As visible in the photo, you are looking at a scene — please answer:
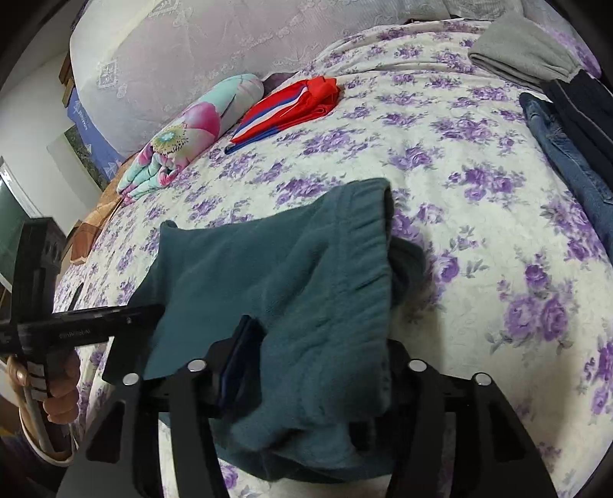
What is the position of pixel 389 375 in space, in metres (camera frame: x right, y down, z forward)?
(0.027, 0.038, 0.069)

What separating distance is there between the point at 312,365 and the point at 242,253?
86 mm

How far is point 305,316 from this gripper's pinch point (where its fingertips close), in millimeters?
41

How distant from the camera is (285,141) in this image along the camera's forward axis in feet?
1.032

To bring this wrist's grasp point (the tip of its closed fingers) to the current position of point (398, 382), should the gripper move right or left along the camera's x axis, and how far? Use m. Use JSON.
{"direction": "right", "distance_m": 0.031}

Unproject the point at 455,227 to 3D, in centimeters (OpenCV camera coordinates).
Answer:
(9.0, -2.0, 12.3)

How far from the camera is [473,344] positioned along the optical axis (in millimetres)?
83

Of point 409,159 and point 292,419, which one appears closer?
point 292,419

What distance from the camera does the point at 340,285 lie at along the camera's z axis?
0.288 feet

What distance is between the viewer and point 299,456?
2.65 inches

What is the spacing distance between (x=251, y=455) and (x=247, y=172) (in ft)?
1.018

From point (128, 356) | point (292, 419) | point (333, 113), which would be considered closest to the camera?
point (292, 419)

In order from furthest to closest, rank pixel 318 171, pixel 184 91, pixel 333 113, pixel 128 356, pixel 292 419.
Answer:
pixel 184 91 → pixel 333 113 → pixel 318 171 → pixel 128 356 → pixel 292 419

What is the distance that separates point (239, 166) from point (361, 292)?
0.316 metres

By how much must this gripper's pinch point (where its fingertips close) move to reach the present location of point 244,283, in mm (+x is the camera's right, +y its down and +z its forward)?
(-39, -23, 7)

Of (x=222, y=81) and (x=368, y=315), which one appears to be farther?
(x=222, y=81)

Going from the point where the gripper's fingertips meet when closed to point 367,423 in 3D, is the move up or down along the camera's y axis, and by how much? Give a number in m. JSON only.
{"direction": "down", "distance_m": 0.021}

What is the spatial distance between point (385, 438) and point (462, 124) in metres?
0.282

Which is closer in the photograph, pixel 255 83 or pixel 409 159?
pixel 409 159

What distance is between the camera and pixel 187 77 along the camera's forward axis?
57.0cm

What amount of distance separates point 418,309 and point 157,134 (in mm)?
613

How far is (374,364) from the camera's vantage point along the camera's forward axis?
0.069m

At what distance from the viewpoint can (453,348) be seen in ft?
0.287

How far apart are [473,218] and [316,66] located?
1.902 feet

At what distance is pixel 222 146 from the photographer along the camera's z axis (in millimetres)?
466

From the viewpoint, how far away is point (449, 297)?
0.335 feet

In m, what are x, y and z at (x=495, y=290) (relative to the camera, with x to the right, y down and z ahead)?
(0.096, 0.015, 0.091)
